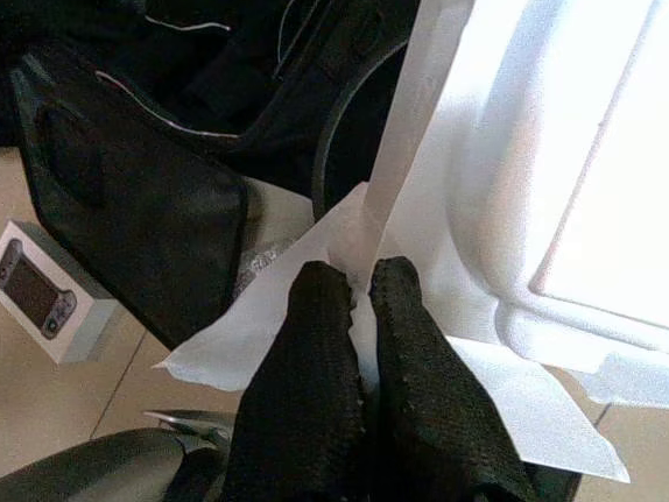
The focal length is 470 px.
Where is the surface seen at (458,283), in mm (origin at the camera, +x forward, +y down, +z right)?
(105, 7, 27)

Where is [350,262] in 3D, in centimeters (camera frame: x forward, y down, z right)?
(9.1, 0.2, 0.3)

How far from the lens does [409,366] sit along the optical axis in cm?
6.4

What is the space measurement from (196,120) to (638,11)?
0.374 m

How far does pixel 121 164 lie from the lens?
542mm

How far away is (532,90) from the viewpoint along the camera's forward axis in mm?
80

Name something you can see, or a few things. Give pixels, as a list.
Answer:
- crumpled white paper sheet (528,403)

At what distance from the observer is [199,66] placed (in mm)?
422

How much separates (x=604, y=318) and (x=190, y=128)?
0.369 metres

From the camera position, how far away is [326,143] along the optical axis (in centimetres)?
34.2

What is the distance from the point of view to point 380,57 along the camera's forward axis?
33.0cm

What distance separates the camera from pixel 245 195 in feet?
1.432

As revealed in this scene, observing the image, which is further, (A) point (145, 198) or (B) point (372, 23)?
(A) point (145, 198)

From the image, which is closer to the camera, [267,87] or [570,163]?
[570,163]

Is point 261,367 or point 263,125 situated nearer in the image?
point 261,367

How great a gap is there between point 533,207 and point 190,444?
0.266 m

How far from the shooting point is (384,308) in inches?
2.96
